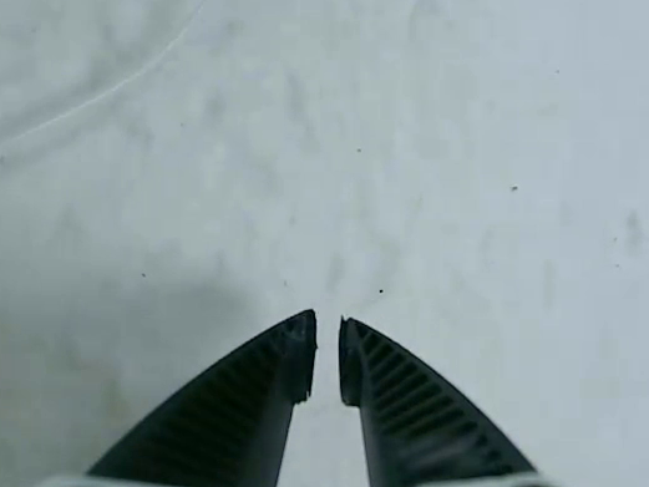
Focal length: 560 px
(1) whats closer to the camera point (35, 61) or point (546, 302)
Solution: point (35, 61)
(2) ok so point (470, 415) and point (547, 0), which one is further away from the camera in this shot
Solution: point (547, 0)
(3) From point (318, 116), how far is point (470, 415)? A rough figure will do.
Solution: 119 millimeters
